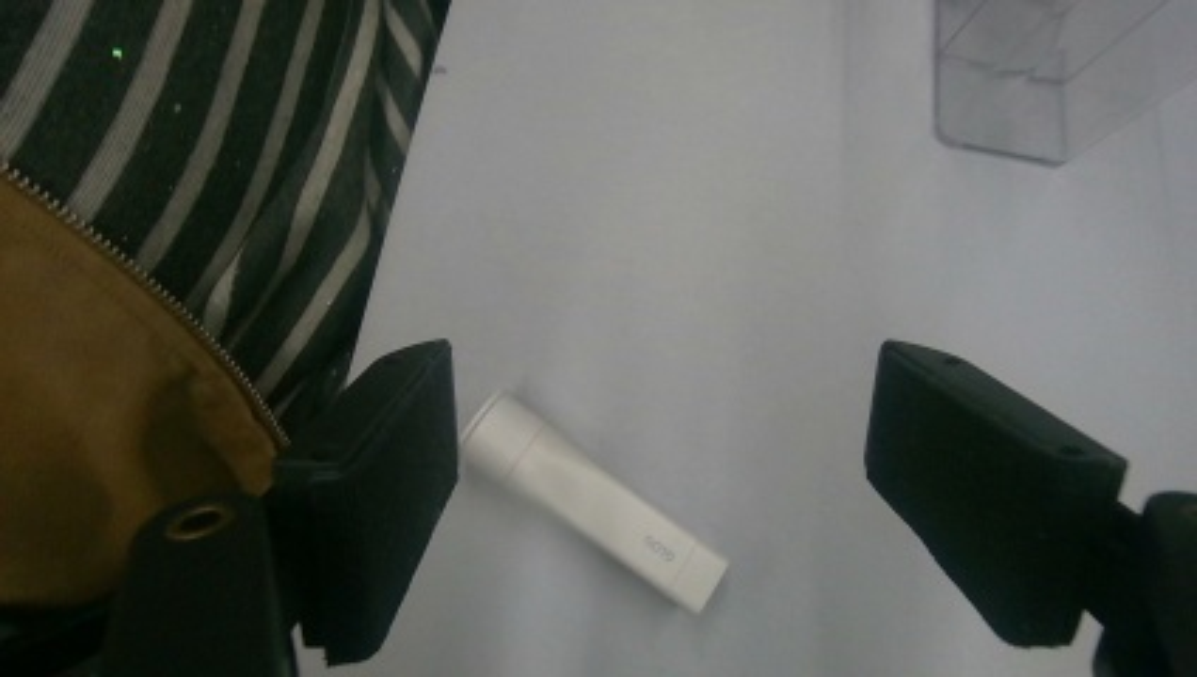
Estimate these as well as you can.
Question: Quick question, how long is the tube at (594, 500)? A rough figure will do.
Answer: Probably 9cm.

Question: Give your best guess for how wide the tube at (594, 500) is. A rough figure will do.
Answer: Somewhere near 2cm.

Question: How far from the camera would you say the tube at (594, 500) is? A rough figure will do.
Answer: Depth: 18cm.

